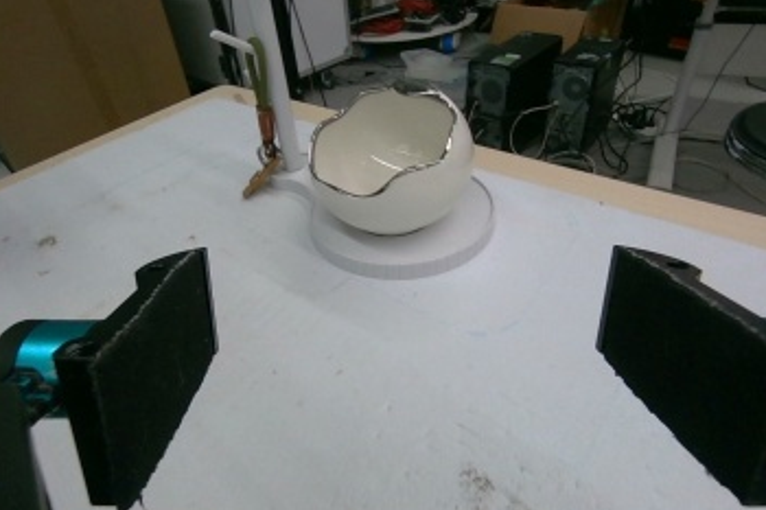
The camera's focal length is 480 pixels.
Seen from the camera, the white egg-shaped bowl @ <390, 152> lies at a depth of 0.423 meters.
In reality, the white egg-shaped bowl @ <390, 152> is 0.126 meters wide.
